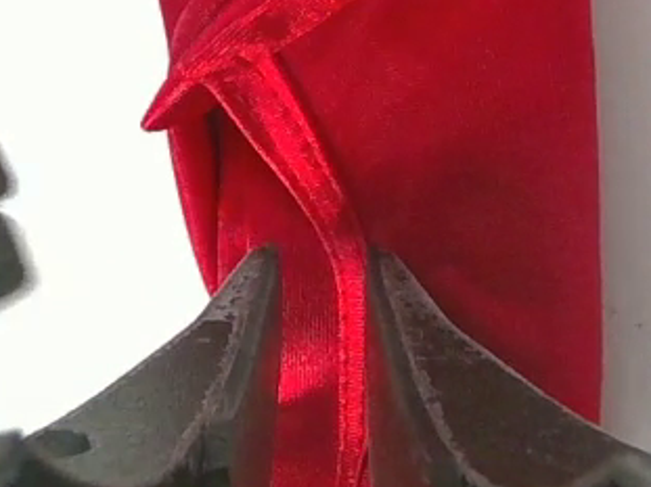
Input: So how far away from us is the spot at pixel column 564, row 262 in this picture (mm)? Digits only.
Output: 128
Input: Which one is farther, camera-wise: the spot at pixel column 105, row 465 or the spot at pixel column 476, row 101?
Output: spot at pixel column 476, row 101
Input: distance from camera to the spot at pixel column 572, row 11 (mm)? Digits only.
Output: 123
